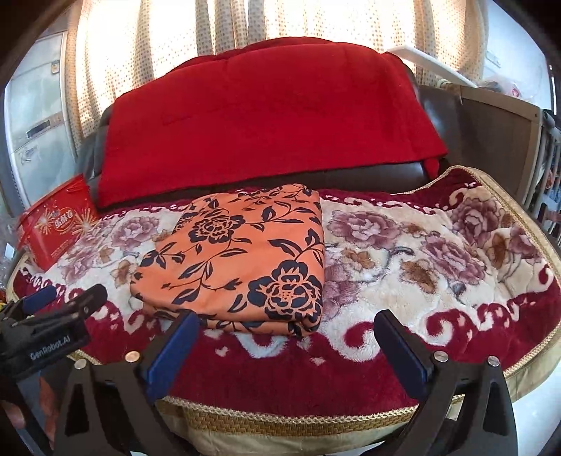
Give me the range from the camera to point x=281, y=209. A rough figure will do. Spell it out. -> thirty-three centimetres
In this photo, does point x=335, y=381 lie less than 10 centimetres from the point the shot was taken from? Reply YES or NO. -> NO
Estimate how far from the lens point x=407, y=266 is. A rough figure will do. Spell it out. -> thirty centimetres
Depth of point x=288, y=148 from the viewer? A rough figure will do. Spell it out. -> fifty-four centimetres
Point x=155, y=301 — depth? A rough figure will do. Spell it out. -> twenty-one centimetres
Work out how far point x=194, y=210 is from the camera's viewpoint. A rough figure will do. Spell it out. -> thirty-five centimetres
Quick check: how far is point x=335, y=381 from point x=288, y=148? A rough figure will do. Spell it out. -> fifty-three centimetres
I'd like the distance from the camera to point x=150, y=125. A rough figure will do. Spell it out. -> fifty-five centimetres
